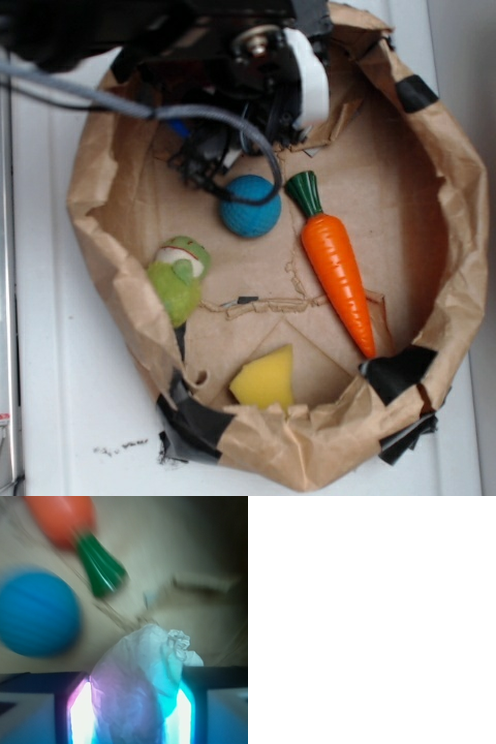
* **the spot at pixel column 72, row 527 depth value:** 79 mm
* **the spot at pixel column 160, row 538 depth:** 102 mm
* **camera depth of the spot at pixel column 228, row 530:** 98 mm
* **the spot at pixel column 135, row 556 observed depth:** 101 mm
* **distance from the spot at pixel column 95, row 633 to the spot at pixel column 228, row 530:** 101 mm
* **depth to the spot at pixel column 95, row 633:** 100 mm
